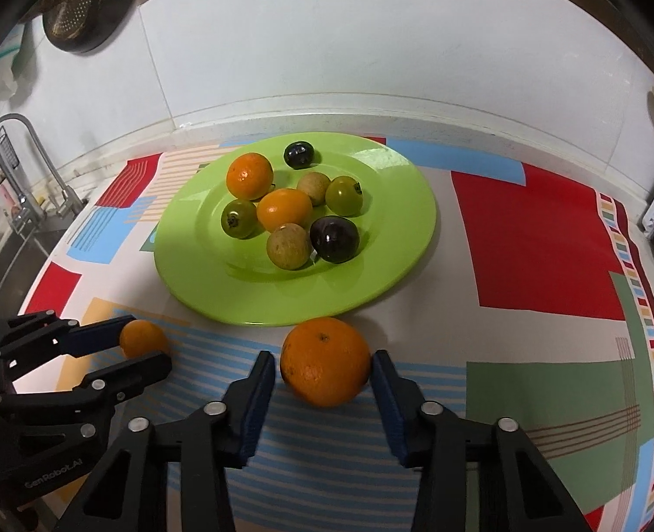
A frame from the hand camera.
- estimated depth of the larger orange near [325, 359]: 101 mm
- the lime green plate near [362, 282] depth: 145 mm
- viewer distance to the colourful patterned mat near [532, 255]: 168 mm
